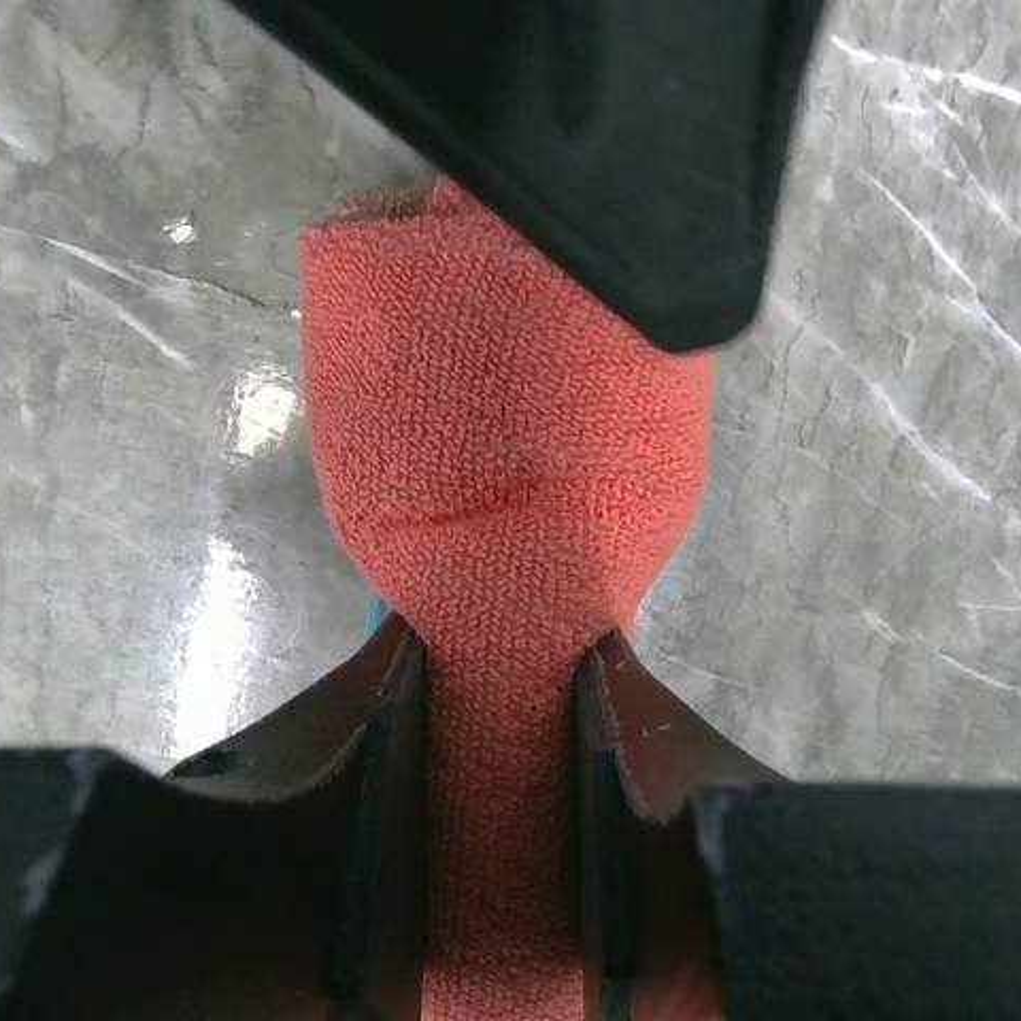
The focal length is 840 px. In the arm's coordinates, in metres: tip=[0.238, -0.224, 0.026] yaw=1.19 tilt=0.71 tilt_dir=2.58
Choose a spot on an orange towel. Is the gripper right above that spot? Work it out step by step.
Orange towel: pixel (511, 447)
Where the gripper would land: (514, 614)
Gap right in the image ≈ -0.004 m
Gap up in the image ≈ 0.033 m
Image right, in the arm's axes = (cos(yaw), sin(yaw)) = (cos(1.19), sin(1.19)) = (0.372, 0.928)
Image up, in the arm's axes = (-sin(yaw), cos(yaw)) = (-0.928, 0.372)
Move = gap right × image right + gap up × image up = -0.004 × (0.372, 0.928) + 0.033 × (-0.928, 0.372) = (-0.032, 0.009) m
Target = tip + move = (0.238, -0.224) + (-0.032, 0.009) = (0.206, -0.215) m
Length of the move = √((-0.032)² + 0.009²) = 0.033 m
Lined up (within 0.02 m)? 0.033 ≥ 0.02, so no
